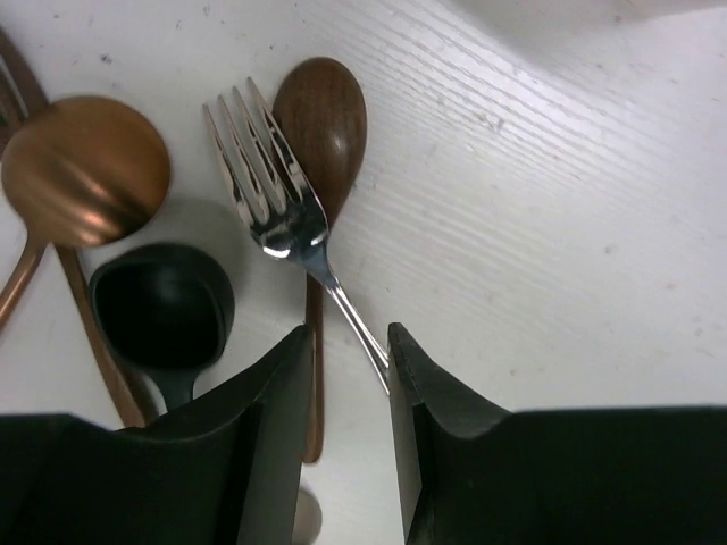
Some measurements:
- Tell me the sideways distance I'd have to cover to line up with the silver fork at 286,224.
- left 2.1 cm
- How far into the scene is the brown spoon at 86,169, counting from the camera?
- 14.7 cm
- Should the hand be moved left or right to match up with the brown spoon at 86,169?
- left
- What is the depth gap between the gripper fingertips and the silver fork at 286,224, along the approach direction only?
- 2.7 cm
